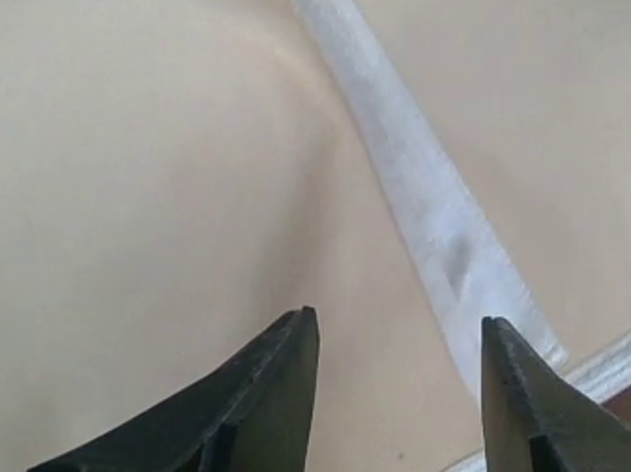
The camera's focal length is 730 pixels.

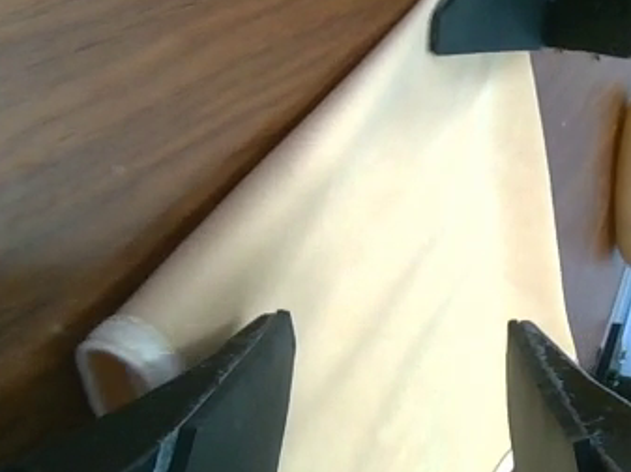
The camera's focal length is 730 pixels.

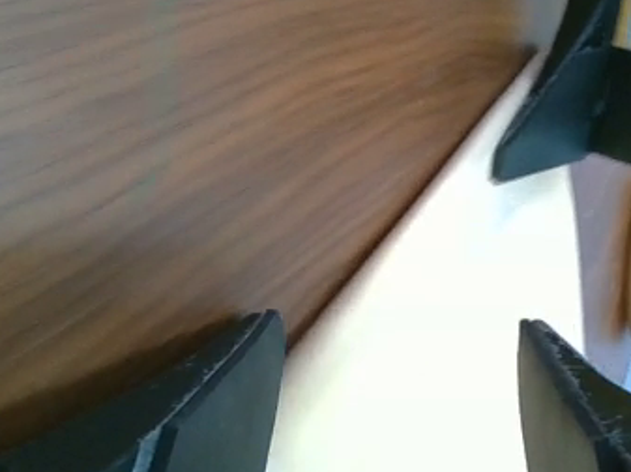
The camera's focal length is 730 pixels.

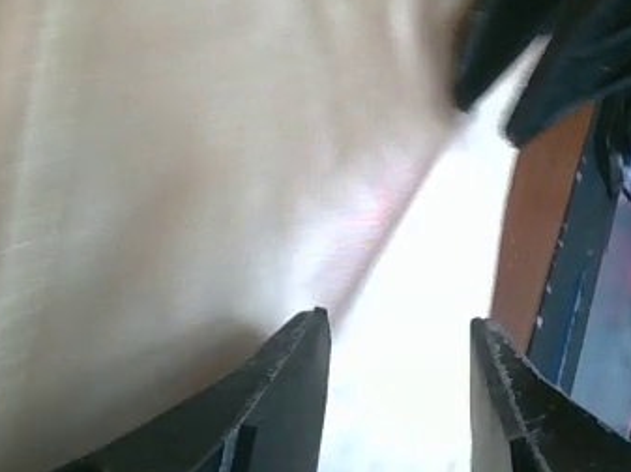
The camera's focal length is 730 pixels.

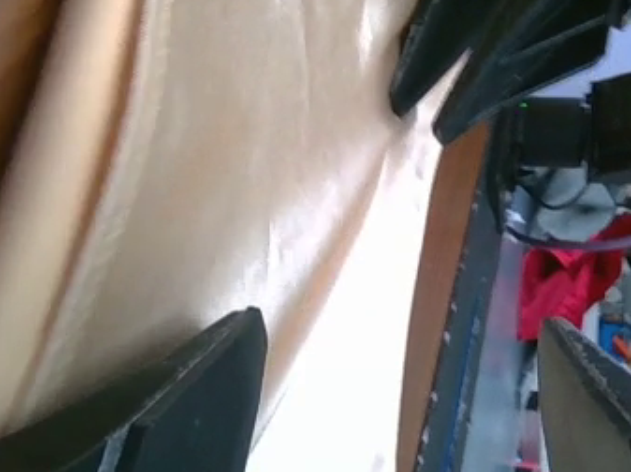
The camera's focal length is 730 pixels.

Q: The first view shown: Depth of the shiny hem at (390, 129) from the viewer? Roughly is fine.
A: 22 cm
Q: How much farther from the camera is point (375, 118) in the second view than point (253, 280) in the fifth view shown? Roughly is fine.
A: 4 cm
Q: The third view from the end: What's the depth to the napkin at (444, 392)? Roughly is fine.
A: 25 cm
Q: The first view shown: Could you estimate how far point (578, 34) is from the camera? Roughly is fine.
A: 22 cm
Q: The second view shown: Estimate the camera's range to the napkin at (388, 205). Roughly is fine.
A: 23 cm
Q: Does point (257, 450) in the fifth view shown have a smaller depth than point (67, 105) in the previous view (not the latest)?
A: no
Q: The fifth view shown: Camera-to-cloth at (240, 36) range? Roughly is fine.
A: 16 cm
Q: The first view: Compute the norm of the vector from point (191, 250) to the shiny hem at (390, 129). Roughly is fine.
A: 7 cm
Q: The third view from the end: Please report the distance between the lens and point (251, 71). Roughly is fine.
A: 15 cm
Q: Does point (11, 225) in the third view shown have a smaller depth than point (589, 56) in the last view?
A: yes
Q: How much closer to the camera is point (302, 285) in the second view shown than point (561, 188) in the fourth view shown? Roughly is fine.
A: 23 cm
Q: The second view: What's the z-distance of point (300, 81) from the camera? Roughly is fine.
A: 18 cm
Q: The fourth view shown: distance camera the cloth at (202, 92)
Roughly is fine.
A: 14 cm
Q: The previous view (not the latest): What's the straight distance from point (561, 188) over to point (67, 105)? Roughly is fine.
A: 36 cm
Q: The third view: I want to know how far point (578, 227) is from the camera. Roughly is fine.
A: 44 cm
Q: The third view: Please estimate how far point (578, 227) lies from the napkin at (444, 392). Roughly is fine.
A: 23 cm
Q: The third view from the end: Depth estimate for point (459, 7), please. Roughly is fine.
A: 23 cm
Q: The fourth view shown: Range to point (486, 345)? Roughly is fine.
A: 12 cm
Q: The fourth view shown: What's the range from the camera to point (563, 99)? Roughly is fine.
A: 23 cm
